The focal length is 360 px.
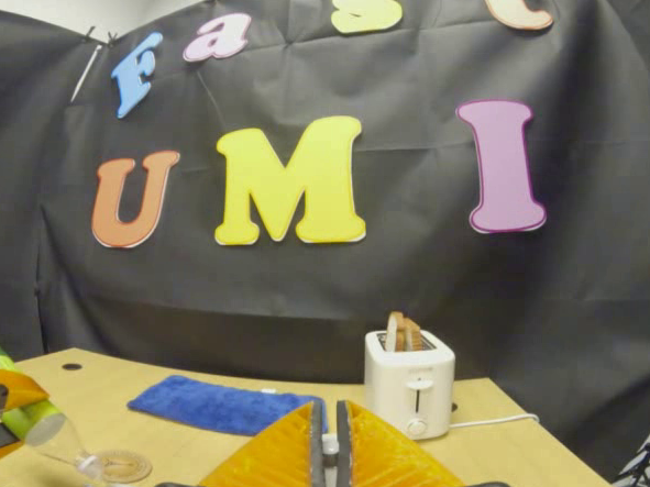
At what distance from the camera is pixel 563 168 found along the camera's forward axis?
0.592 m

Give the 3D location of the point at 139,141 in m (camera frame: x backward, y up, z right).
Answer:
(-0.924, 0.351, -0.540)

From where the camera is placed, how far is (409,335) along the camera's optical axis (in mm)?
535

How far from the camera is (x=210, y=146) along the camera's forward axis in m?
0.850

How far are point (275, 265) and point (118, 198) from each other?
549mm

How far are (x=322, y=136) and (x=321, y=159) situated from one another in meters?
0.062

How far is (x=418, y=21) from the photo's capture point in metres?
0.722

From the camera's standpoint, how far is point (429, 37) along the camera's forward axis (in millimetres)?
708

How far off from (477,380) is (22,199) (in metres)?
1.478

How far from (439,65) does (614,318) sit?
715 millimetres

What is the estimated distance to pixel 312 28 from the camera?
2.651 ft

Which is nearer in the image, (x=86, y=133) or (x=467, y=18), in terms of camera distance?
(x=467, y=18)

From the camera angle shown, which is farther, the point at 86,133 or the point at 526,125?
the point at 86,133

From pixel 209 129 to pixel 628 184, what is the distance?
978 millimetres

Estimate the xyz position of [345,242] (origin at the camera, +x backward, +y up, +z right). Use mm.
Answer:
(-727, 4, 43)

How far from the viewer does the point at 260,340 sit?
77.9cm

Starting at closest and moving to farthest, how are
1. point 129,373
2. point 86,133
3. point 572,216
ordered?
1. point 572,216
2. point 129,373
3. point 86,133

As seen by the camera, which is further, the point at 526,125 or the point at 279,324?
the point at 279,324

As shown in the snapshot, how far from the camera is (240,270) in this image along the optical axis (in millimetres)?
792

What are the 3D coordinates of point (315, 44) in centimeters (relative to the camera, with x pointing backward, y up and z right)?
(-80.1, 58.2, -2.5)

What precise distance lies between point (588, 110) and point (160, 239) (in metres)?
1.061

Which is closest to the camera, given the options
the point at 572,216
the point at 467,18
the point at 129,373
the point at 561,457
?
the point at 561,457

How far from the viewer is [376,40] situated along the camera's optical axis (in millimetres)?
751
